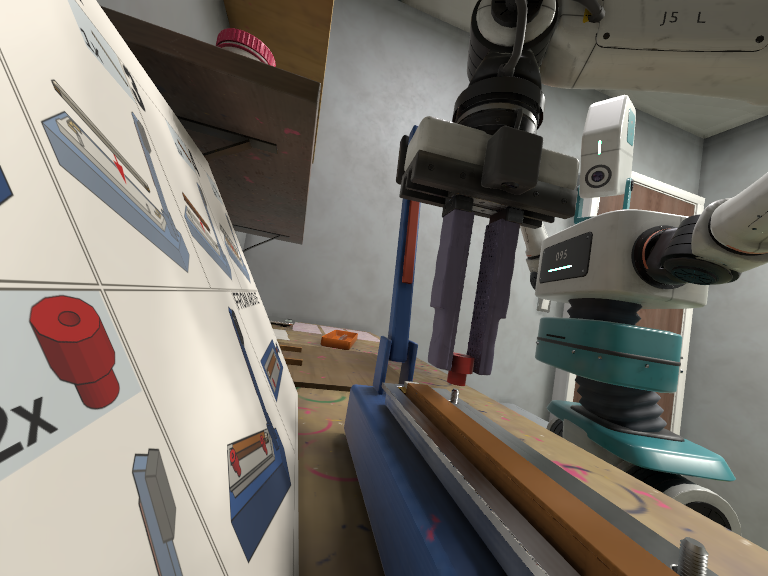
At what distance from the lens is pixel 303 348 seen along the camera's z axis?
69.2cm

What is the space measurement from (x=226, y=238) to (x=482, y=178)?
232 millimetres

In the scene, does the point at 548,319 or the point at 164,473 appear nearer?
the point at 164,473

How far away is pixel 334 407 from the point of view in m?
0.375

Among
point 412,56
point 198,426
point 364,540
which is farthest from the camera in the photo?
point 412,56

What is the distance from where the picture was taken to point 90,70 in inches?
4.69

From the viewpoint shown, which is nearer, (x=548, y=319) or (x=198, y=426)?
(x=198, y=426)

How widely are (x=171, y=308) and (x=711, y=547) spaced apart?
0.376 m

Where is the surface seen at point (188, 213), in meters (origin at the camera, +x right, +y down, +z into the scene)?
(-0.118, -0.045, 0.185)

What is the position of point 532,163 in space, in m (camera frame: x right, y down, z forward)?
(0.099, -0.083, 0.204)

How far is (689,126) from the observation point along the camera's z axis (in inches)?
80.66

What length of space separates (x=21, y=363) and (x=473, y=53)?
0.313 metres

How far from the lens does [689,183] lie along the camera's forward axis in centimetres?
209.7

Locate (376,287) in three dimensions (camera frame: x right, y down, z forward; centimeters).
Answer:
(-3.6, -0.2, 148.8)

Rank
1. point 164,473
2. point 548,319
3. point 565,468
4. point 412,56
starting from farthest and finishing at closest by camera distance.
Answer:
point 412,56
point 548,319
point 565,468
point 164,473

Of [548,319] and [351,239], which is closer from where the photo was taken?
[548,319]

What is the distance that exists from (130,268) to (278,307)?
133.4cm

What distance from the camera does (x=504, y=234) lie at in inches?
9.21

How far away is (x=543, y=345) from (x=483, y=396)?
0.307 metres

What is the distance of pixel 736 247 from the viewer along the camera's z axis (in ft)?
1.300

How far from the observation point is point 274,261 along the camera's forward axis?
53.63 inches

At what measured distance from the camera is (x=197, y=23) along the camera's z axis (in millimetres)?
551

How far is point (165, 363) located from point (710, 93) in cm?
37.6
